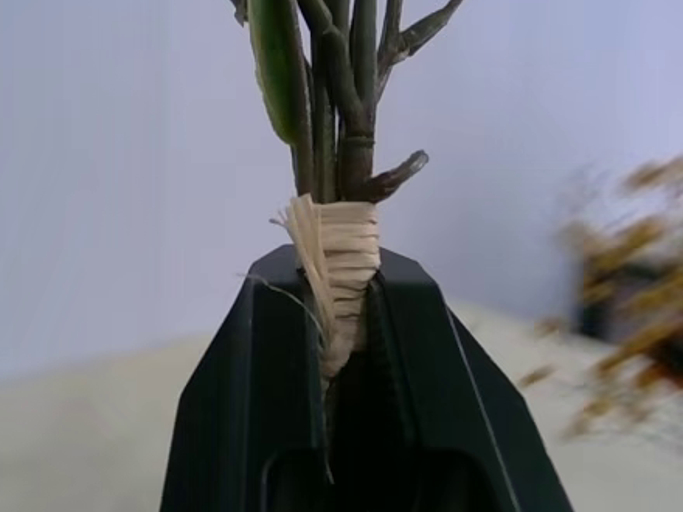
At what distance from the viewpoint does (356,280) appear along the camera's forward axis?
8.0 cm

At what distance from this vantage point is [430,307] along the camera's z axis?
0.242 ft

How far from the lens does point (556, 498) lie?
62mm

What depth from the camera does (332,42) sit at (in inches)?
3.53

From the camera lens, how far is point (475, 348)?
71 millimetres

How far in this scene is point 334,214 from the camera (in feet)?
0.279
